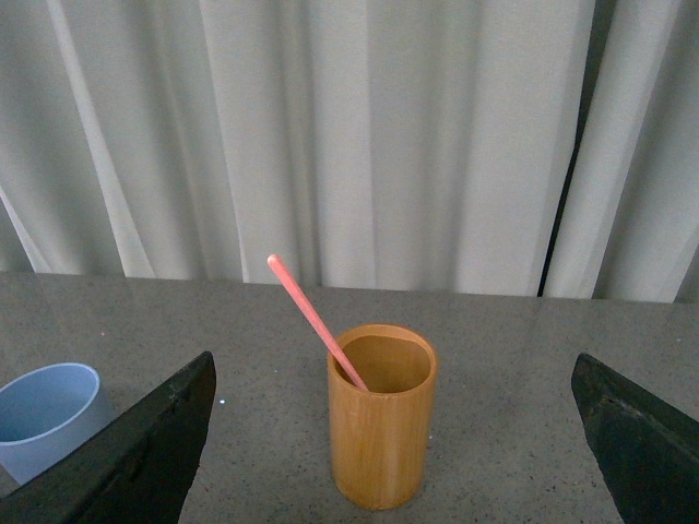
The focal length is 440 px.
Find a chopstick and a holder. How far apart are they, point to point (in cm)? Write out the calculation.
Chopstick: pixel (314, 319), depth ≈ 30.7 cm
Holder: pixel (382, 438), depth ≈ 30.9 cm
Difference in the image plane ≈ 9.8 cm
Depth difference = 30.9 − 30.7 = 0.2 cm
Total distance = √(difference in the image plane² + depth difference²) = √(9.8² + 0.2²) = 9.8 cm
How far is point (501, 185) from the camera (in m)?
0.548
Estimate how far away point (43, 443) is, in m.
0.298
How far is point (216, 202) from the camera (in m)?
0.655
